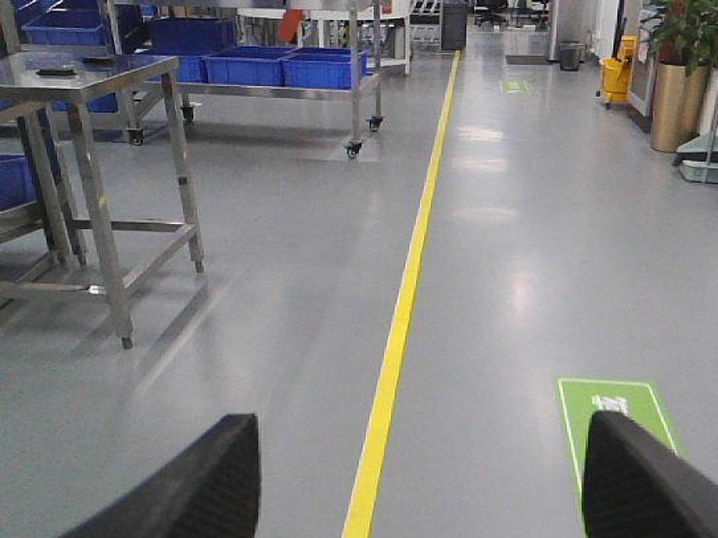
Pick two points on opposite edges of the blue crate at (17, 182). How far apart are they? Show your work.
True span ≈ 17.7 cm
Edges: (17, 155), (17, 204)
Apparent span = 204 − 155 = 49 px
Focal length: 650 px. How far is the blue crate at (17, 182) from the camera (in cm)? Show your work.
Depth = focal length × true span / apparent span = 650 × 17.7 / 49 = 234.8 cm
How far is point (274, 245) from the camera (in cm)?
282.3
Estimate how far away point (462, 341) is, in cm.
215.0
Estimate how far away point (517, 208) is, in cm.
332.0
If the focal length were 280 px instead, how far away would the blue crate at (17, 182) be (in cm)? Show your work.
Depth = focal length × true span / apparent span = 280 × 17.7 / 49 = 101.1 cm
